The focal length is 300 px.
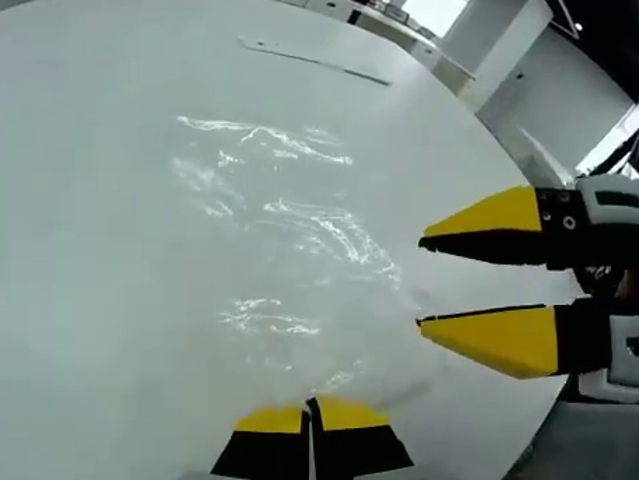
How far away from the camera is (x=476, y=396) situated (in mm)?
189

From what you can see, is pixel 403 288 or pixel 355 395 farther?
pixel 403 288

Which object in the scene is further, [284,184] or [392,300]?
[284,184]

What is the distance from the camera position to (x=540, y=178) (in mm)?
1578

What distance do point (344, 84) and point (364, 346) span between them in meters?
0.399

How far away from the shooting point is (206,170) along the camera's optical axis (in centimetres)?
20.9

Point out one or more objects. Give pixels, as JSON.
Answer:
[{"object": "white worktop", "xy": [18, 233]}, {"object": "clear zip bag", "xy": [284, 240]}]

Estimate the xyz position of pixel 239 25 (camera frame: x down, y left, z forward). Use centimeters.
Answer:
(-42.5, 14.8, 45.7)

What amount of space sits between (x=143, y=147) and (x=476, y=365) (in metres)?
0.323

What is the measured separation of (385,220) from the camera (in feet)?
0.845

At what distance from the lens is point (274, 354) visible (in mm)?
152

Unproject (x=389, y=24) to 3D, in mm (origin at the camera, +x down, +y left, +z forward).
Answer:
(-1966, -654, 2123)

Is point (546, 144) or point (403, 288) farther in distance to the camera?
point (546, 144)

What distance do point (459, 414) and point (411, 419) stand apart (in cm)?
4.8

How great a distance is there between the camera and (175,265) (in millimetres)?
158

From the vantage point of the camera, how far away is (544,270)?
1.250 feet

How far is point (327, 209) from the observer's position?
235 millimetres

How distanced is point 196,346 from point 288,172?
157 mm
